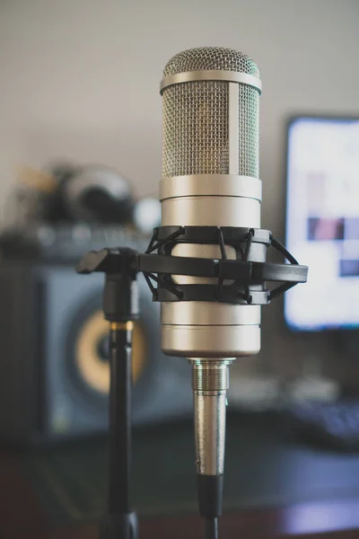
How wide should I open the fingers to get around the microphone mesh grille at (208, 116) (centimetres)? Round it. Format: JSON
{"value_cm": 5}
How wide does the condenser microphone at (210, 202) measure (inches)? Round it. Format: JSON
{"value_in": 2}
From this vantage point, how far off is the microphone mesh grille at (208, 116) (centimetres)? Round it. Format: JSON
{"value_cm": 55}
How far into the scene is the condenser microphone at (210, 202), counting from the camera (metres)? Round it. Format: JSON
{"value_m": 0.54}
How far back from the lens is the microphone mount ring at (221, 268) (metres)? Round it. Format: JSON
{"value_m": 0.53}
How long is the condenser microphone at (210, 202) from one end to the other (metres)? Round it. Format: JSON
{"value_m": 0.25}
